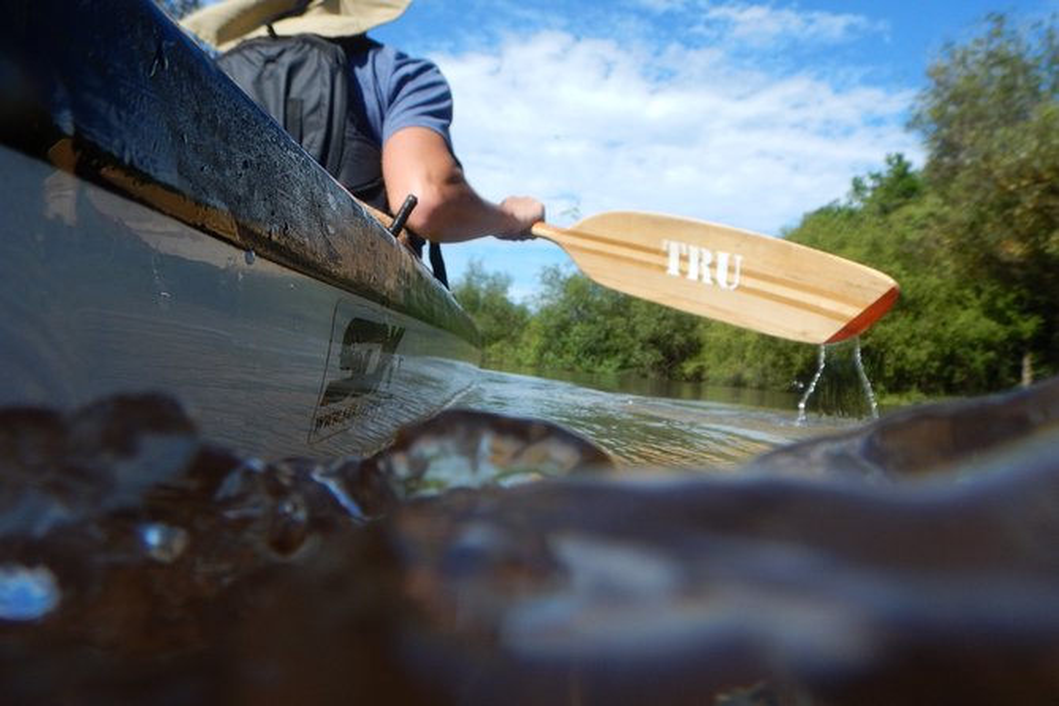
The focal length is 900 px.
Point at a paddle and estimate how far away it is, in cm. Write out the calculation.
Position in the image: (727, 276)
Edge pixels: (534, 231), (888, 307)
Apparent span = √((888 - 534)² + (307 - 231)²) = 362 px
Real span ≈ 50.0 cm
Distance from the camera = focal length × real span / apparent span = 900 × 50.0 / 362 = 124.3 cm
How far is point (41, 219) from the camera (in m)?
0.440
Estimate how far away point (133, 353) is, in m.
0.477
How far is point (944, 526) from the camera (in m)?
0.338
